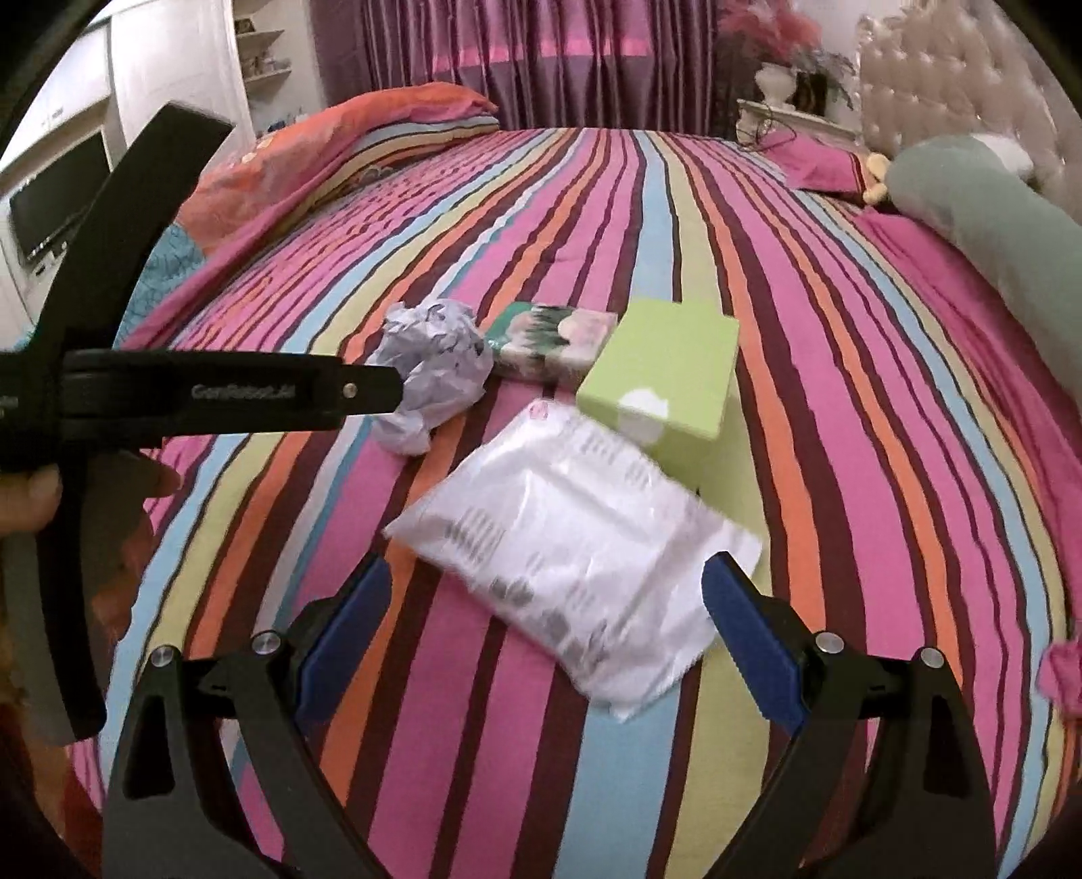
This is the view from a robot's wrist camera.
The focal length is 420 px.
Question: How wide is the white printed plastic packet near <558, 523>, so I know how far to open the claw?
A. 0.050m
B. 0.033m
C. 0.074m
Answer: C. 0.074m

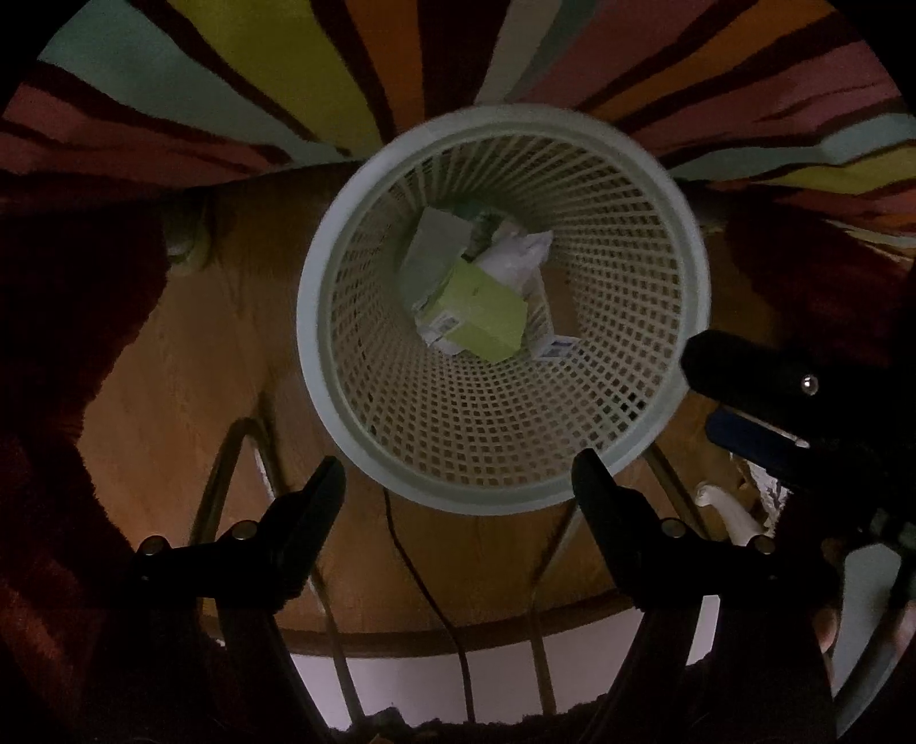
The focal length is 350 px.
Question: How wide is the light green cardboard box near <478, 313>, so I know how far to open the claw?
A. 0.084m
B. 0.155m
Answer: A. 0.084m

